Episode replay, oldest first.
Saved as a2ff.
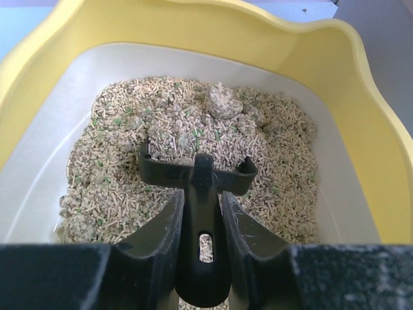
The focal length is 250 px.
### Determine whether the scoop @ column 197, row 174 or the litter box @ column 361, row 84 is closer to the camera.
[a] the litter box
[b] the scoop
[b]

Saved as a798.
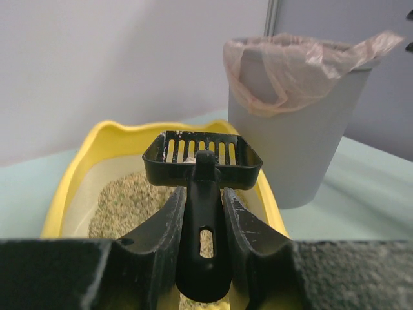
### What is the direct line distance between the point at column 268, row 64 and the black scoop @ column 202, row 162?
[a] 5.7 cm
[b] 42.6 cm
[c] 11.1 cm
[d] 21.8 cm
[d]

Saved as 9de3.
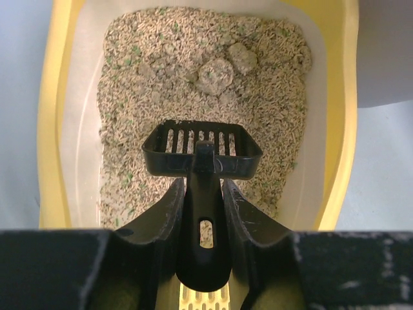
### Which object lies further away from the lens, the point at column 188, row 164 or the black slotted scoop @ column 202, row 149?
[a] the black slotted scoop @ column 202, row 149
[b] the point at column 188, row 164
[b]

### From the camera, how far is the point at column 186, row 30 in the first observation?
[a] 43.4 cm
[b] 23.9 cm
[b]

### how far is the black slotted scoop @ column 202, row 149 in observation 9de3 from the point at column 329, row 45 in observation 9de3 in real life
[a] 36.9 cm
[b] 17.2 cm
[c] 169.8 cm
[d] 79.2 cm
[b]

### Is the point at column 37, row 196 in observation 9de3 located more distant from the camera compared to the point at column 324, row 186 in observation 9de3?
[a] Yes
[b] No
[a]

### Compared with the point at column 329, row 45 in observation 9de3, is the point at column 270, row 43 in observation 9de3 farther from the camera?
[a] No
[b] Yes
[b]

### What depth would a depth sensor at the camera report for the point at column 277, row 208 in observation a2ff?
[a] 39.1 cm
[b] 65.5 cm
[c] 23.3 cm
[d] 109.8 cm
[c]

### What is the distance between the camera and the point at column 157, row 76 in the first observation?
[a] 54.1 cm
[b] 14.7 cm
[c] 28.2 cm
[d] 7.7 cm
[c]

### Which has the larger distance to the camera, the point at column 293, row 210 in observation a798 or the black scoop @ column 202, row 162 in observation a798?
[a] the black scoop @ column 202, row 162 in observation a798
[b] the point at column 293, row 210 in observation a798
[b]

